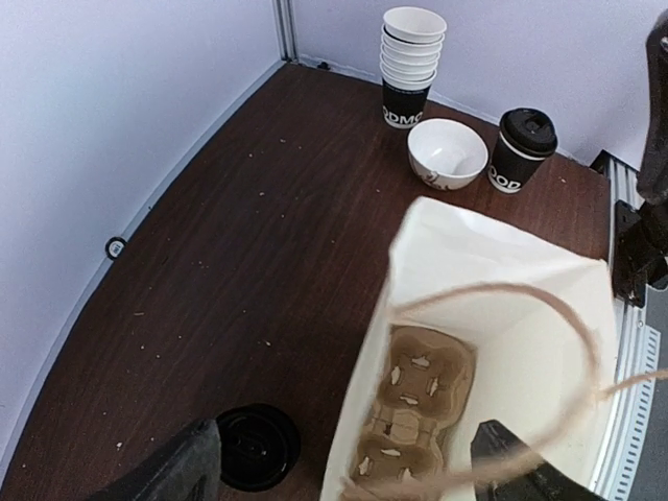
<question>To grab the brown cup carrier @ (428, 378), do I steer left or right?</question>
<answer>I'd say right.</answer>
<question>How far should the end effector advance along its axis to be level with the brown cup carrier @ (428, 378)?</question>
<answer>23.6 centimeters ahead.</answer>
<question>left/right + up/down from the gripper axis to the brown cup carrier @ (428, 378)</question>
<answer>It's 9.6 centimeters to the right and 19.9 centimeters down.</answer>
